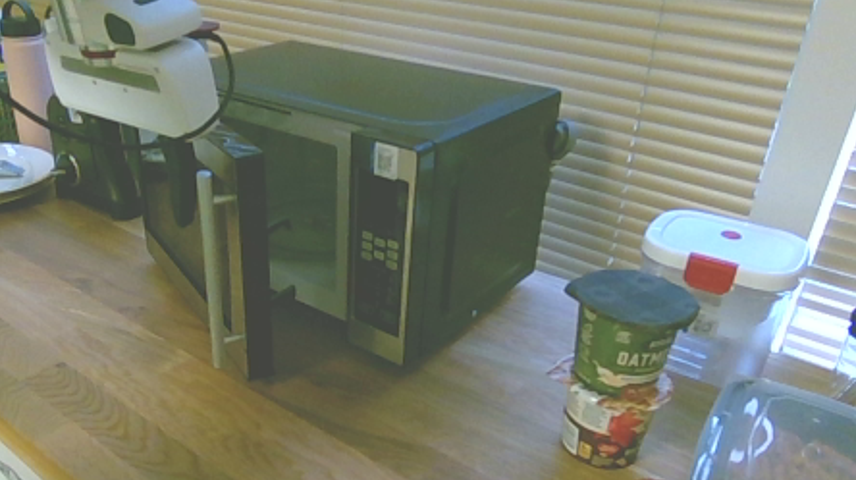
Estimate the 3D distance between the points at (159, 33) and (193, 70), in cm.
3.9
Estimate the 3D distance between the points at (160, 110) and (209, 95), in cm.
4.3
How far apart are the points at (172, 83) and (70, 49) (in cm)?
14.2
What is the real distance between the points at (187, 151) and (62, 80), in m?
0.147
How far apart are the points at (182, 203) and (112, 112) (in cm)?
10.0
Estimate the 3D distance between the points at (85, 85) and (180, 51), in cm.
13.4
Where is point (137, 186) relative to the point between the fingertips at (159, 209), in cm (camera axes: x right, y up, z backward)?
-2.6, 2.6, -2.1
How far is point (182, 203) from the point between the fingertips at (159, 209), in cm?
5.8
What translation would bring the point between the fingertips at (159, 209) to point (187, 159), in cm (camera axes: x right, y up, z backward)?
4.0, 3.6, 6.9
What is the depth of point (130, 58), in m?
0.611
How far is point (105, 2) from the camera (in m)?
0.595
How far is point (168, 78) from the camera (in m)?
0.598
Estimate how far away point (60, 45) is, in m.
0.685
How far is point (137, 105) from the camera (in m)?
0.654
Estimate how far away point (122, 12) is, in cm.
58.8
